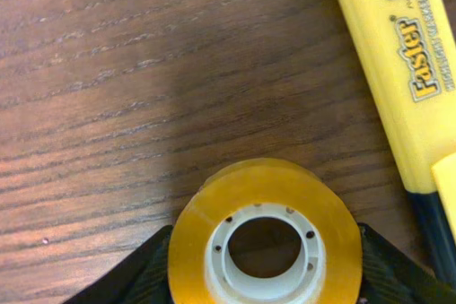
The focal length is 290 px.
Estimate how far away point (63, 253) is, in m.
0.099
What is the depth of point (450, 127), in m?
0.079
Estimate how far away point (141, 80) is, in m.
0.094
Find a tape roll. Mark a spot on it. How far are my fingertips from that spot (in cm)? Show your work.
Where the fingertips would meet: at (260, 248), depth ≈ 9.5 cm
Tape roll: at (262, 187), depth ≈ 7.9 cm
Ahead = object depth - fingertip depth = 7.9 - 9.5 = -1.6 cm
Right of the fingertips ≈ 0.1 cm
Down from the fingertips ≈ -2.2 cm
Straight-line distance = √(ahead² + right² + down²) = √((-1.6)² + 0.1² + (-2.2)²) = 2.7 cm
